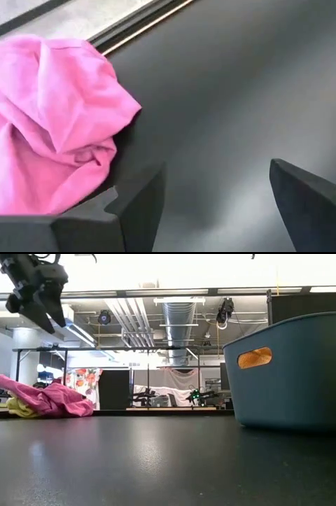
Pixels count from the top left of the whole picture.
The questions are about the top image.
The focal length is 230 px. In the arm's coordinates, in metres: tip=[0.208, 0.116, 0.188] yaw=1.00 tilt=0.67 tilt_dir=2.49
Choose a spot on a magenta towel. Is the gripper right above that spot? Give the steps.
Magenta towel: pixel (44, 126)
Spot straight below the gripper: (198, 189)
Gap right in the picture ~ -0.166 m
Gap up in the picture ~ 0.060 m
Picture right, in the arm's axes = (cos(yaw), sin(yaw)) = (cos(1.00), sin(1.00)) = (0.540, 0.841)
Picture up, in the arm's axes = (-sin(yaw), cos(yaw)) = (-0.841, 0.540)
Move = gap right * picture right + gap up * picture up = -0.166 * (0.540, 0.841) + 0.060 * (-0.841, 0.540) = (-0.140, -0.107) m
New position = tip + move = (0.208, 0.116) + (-0.140, -0.107) = (0.068, 0.009) m
Distance to move = sqrt((-0.140)**2 + (-0.107)**2) = 0.176 m
Lined up (within 0.02 m)? 0.176 >= 0.02, so no
